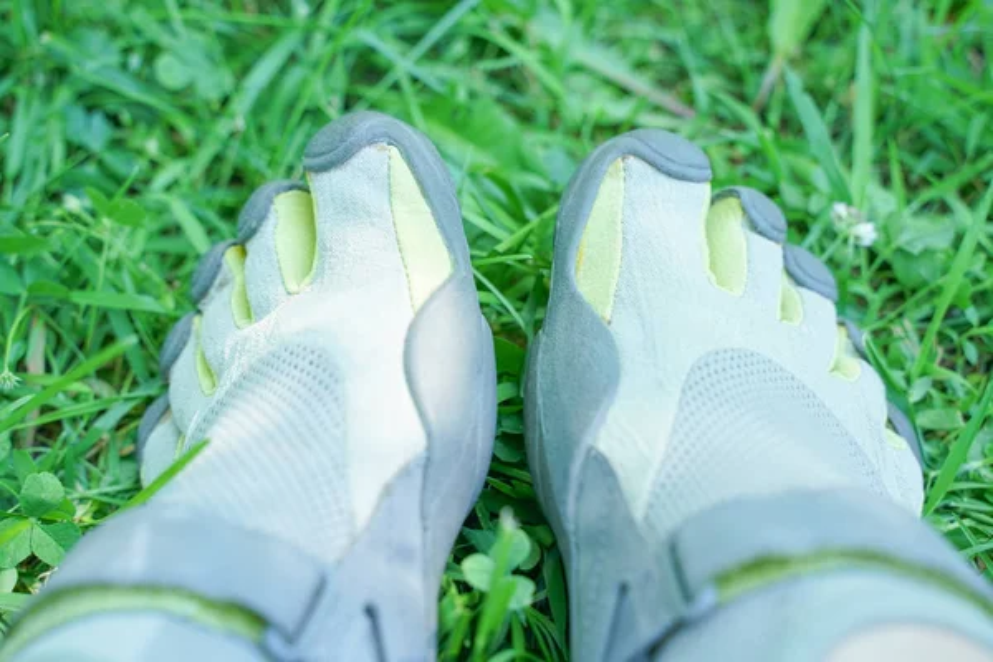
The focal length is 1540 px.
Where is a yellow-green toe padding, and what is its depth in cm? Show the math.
Position in the image: (603, 244)
Edges: (596, 311), (614, 161)
Size in the image = sqrt((614 - 596)^2 + (311 - 161)^2) = 151 px
Real size: about 4.0 cm
Depth = focal length * real size / size in the image = 1540 * 4.0 / 151 = 40.8 cm
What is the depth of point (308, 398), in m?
0.371
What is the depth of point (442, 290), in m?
0.391
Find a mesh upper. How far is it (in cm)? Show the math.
Position in the image: (750, 441)
Edges: (666, 452), (881, 442)
Size in the image = sqrt((881 - 666)^2 + (452 - 442)^2) = 215 px
Real size: about 5.1 cm
Depth = focal length * real size / size in the image = 1540 * 5.1 / 215 = 36.5 cm
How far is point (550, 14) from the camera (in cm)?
51.1
